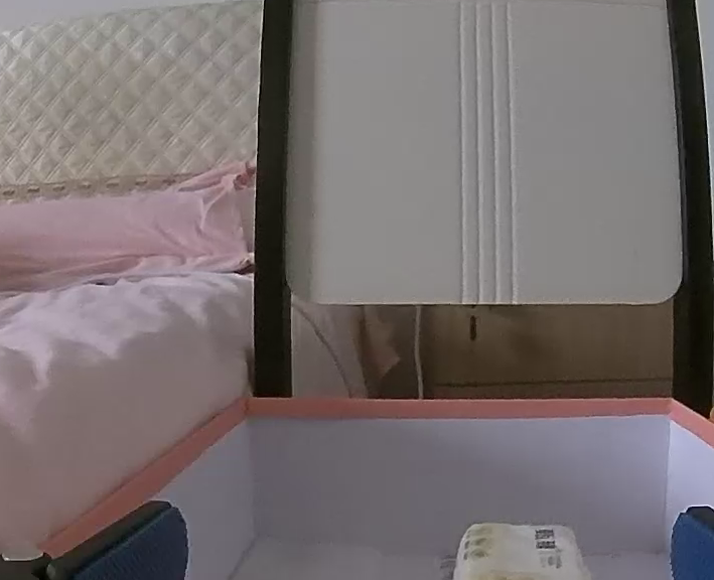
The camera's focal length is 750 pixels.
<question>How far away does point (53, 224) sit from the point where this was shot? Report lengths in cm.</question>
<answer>Around 102.1 cm.</answer>
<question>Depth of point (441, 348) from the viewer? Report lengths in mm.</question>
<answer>Around 1000 mm.</answer>
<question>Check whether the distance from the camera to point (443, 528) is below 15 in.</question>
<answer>No.</answer>
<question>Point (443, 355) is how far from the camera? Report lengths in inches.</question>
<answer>Around 39.3 in.</answer>
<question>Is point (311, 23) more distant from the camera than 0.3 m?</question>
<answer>Yes.</answer>
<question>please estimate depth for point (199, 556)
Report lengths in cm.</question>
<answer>Around 40.5 cm.</answer>
